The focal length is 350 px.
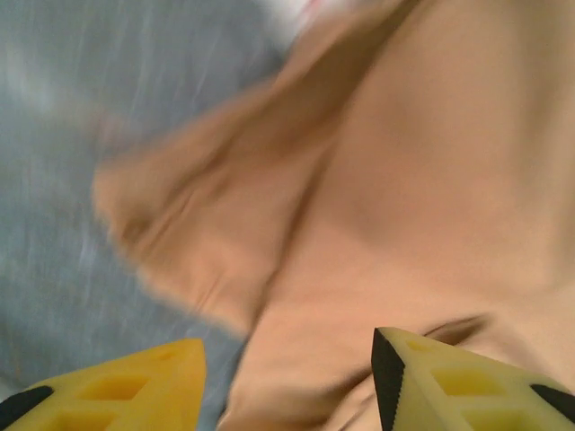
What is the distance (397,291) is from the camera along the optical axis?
14.4cm

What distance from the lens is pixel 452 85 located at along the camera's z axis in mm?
118

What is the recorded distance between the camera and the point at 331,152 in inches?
4.94

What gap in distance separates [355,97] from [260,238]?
2.42 inches

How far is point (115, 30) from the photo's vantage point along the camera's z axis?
0.11 m

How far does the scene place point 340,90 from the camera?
0.390 feet

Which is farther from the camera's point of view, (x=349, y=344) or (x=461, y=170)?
(x=349, y=344)

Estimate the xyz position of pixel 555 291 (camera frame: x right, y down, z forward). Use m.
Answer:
(0.113, 0.031, 0.144)

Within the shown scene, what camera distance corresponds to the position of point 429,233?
0.14 metres

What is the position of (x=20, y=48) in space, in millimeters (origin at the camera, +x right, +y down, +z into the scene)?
(-85, -54, 114)

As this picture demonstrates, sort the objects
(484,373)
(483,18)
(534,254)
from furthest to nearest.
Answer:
(534,254) → (483,18) → (484,373)

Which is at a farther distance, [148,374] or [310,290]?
[310,290]

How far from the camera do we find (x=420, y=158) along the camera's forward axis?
4.96 inches

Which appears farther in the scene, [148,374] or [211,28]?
[211,28]

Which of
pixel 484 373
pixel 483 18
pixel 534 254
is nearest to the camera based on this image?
pixel 484 373

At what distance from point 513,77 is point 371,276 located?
86 millimetres

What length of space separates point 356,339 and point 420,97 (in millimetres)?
101

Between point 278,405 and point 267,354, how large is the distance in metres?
0.03

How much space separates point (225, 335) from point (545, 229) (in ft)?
0.44

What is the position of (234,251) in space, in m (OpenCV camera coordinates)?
(-0.019, 0.014, 0.138)

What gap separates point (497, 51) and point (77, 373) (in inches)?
5.76

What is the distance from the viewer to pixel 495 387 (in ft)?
0.20

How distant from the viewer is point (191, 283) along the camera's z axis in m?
0.14
